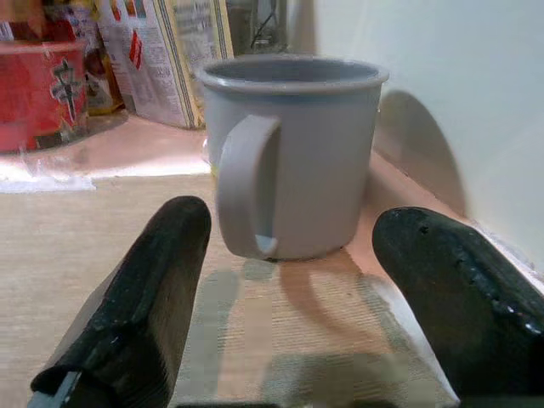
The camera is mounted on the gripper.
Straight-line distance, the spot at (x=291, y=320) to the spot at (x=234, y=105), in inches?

3.2

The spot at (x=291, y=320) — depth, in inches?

4.9

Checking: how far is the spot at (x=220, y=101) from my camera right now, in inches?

5.1

